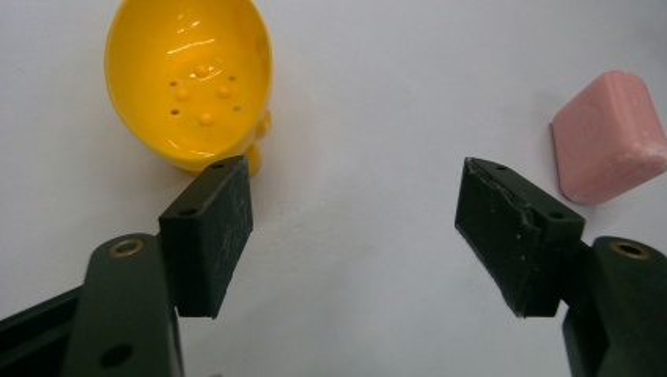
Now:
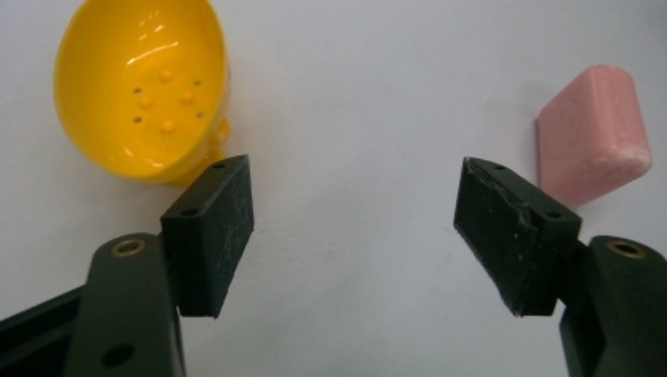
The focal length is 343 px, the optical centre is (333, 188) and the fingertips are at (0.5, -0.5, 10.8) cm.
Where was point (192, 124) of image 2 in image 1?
[230, 117]
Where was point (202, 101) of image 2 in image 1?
[238, 95]
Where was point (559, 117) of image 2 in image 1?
[575, 119]
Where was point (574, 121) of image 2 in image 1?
[593, 122]
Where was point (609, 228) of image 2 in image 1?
[626, 227]
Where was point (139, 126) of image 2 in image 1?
[176, 118]
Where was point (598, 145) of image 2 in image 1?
[621, 143]
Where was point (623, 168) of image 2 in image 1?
[647, 165]
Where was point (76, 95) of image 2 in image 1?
[121, 82]
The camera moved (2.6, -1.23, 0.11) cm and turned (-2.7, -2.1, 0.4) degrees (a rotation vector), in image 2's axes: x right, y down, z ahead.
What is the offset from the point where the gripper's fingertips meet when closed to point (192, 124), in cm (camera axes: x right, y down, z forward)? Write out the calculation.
Same point in image 1: (230, 117)
Lens distortion: small
With the camera's turn undone = (230, 117) rotated by (2.7, 2.1, -0.4) degrees = (242, 101)
Shift in x = 242 - 192 = 50 px
Pixels from centre = 242 - 333 = -91 px
Depth = (focal length * move right - pixels from centre * move ahead) / shift = (343 * 2.6 - (-91) * 0.11) / 50 = (891.8 - (-10.01)) / 50 = 901.81 / 50 = 18.0 cm
Right of the camera = (x - centre x) * depth / focal length = (192 - 333) * 18.0 / 343 = -7.4 cm
Down from the camera = (y - centre y) * depth / focal length = (124 - 188) * 18.0 / 343 = -3.4 cm
Offset = (right, down, depth) - fingertips = (-7.4, -3.4, 18.0) - (0.5, -0.5, 10.8) = (-7.9, -2.9, 7.2) cm
Between the fingers? no
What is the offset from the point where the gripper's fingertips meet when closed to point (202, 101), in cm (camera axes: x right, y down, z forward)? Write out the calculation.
Same point in image 1: (238, 95)
Lens distortion: small
With the camera's turn undone = (238, 95) rotated by (2.7, 2.1, -0.4) degrees = (249, 79)
Shift in x = 249 - 202 = 47 px
Pixels from centre = 249 - 333 = -84 px
Depth = (focal length * move right - pixels from centre * move ahead) / shift = (343 * 2.6 - (-84) * 0.11) / 47 = (891.8 - (-9.24)) / 47 = 901.04 / 47 = 19.2 cm
Right of the camera = (x - centre x) * depth / focal length = (202 - 333) * 19.2 / 343 = -7.3 cm
Down from the camera = (y - centre y) * depth / focal length = (101 - 188) * 19.2 / 343 = -4.9 cm
Offset = (right, down, depth) - fingertips = (-7.3, -4.9, 19.2) - (0.5, -0.5, 10.8) = (-7.8, -4.4, 8.4) cm
Between the fingers? no
